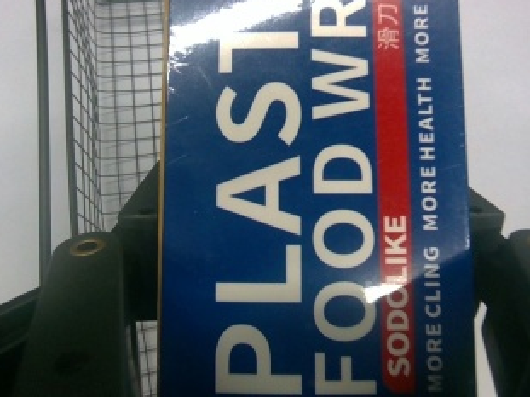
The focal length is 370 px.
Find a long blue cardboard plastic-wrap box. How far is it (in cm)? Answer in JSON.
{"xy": [316, 302], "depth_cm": 7.0}
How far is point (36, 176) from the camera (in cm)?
25.1
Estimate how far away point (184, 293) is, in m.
0.071
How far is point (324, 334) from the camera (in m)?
0.069
